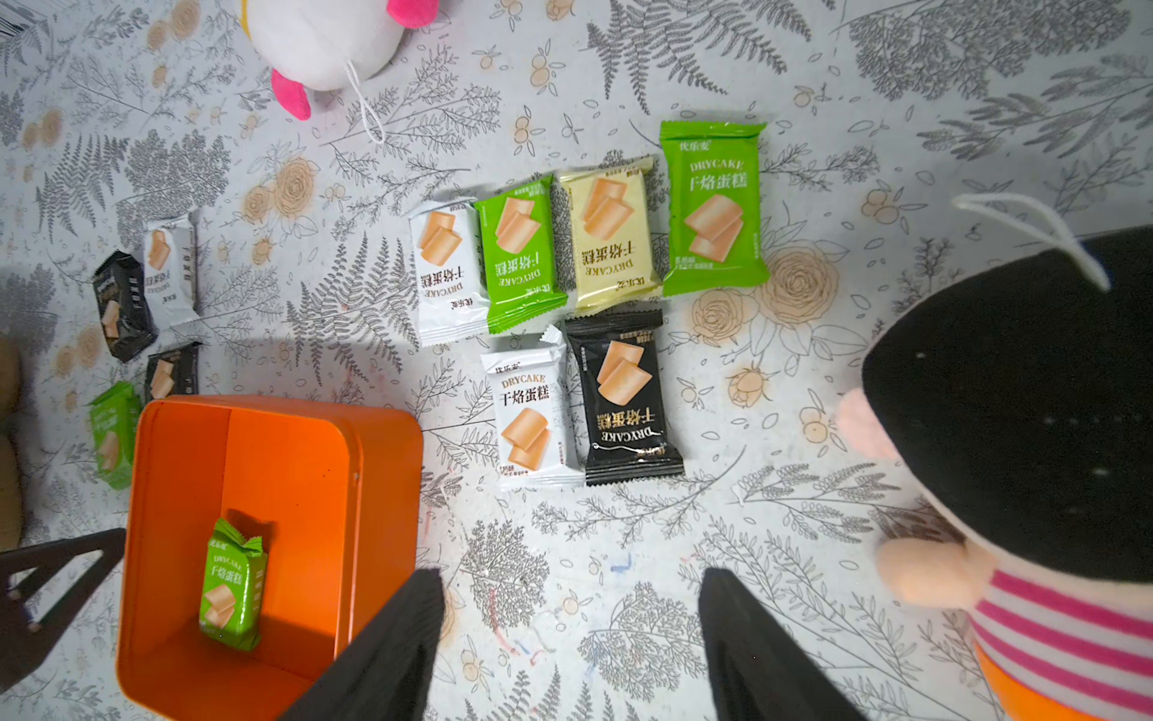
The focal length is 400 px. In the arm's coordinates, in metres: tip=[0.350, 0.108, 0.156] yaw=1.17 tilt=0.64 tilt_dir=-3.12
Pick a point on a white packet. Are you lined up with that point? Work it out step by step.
White packet: at (534, 444)
Going straight down, the gripper lands at: (644, 485)
Error right in the picture ≈ -0.061 m
Error up in the picture ≈ 0.021 m
Picture right, in the arm's axes = (cos(yaw), sin(yaw)) = (cos(1.17), sin(1.17)) = (0.390, 0.921)
Picture up, in the arm's axes = (-sin(yaw), cos(yaw)) = (-0.921, 0.390)
Move = error right · picture right + error up · picture up = -0.061 · (0.390, 0.921) + 0.021 · (-0.921, 0.390) = (-0.043, -0.048) m
New position = tip + move = (0.350, 0.108) + (-0.043, -0.048) = (0.307, 0.060) m
Distance to move = √((-0.043)² + (-0.048)²) = 0.064 m
Lined up (within 0.02 m)? 0.064 ≥ 0.02, so no
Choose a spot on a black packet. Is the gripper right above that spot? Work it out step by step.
Black packet: at (630, 446)
Going straight down, the gripper lands at: (644, 485)
Error right in the picture ≈ -0.006 m
Error up in the picture ≈ 0.021 m
Picture right, in the arm's axes = (cos(yaw), sin(yaw)) = (cos(1.17), sin(1.17)) = (0.390, 0.921)
Picture up, in the arm's axes = (-sin(yaw), cos(yaw)) = (-0.921, 0.390)
Move = error right · picture right + error up · picture up = -0.006 · (0.390, 0.921) + 0.021 · (-0.921, 0.390) = (-0.022, 0.003) m
New position = tip + move = (0.350, 0.108) + (-0.022, 0.003) = (0.328, 0.111) m
Distance to move = √((-0.022)² + 0.003²) = 0.022 m
Lined up (within 0.02 m)? 0.022 ≥ 0.02, so no
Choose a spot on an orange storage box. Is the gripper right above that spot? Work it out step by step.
Orange storage box: at (306, 471)
Going straight down, the gripper lands at: (644, 485)
Error right in the picture ≈ -0.248 m
Error up in the picture ≈ -0.005 m (as if seen from straight overhead; perspective puts the point's pixel above the landing spot)
Picture right, in the arm's axes = (cos(yaw), sin(yaw)) = (cos(1.17), sin(1.17)) = (0.390, 0.921)
Picture up, in the arm's axes = (-sin(yaw), cos(yaw)) = (-0.921, 0.390)
Move = error right · picture right + error up · picture up = -0.248 · (0.390, 0.921) + (-0.005) · (-0.921, 0.390) = (-0.092, -0.230) m
New position = tip + move = (0.350, 0.108) + (-0.092, -0.230) = (0.258, -0.122) m
Distance to move = √((-0.092)² + (-0.230)²) = 0.248 m
Lined up (within 0.02 m)? 0.248 ≥ 0.02, so no
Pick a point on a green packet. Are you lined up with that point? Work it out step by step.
Green packet: at (710, 151)
Going straight down, the gripper lands at: (644, 485)
Error right in the picture ≈ 0.038 m
Error up in the picture ≈ 0.164 m
Picture right, in the arm's axes = (cos(yaw), sin(yaw)) = (cos(1.17), sin(1.17)) = (0.390, 0.921)
Picture up, in the arm's axes = (-sin(yaw), cos(yaw)) = (-0.921, 0.390)
Move = error right · picture right + error up · picture up = 0.038 · (0.390, 0.921) + 0.164 · (-0.921, 0.390) = (-0.136, 0.099) m
New position = tip + move = (0.350, 0.108) + (-0.136, 0.099) = (0.214, 0.207) m
Distance to move = √((-0.136)² + 0.099²) = 0.168 m
Lined up (within 0.02 m)? 0.168 ≥ 0.02, so no
